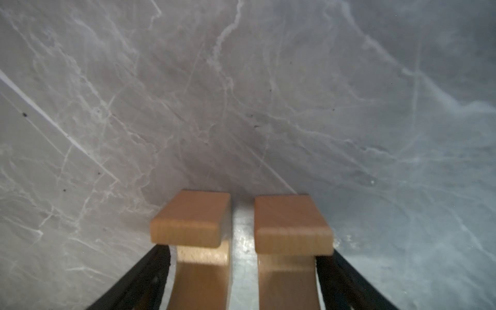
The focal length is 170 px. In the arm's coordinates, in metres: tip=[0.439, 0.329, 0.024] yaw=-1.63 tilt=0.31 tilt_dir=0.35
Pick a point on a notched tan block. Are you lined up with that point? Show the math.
Notched tan block: pixel (188, 223)
Spot straight below the gripper: (241, 241)
Error right in the image ~ -0.018 m
Error up in the image ~ 0.028 m
Image right, in the arm's axes = (cos(yaw), sin(yaw)) = (cos(-1.63), sin(-1.63)) = (-0.059, -0.998)
Image up, in the arm's axes = (-sin(yaw), cos(yaw)) = (0.998, -0.059)
Move = error right * image right + error up * image up = -0.018 * (-0.059, -0.998) + 0.028 * (0.998, -0.059) = (0.029, 0.016) m
New position = tip + move = (0.439, 0.329) + (0.029, 0.016) = (0.468, 0.345) m
Distance to move = sqrt(0.029**2 + 0.016**2) = 0.033 m
Lined up (within 0.02 m)? 0.033 >= 0.02, so no
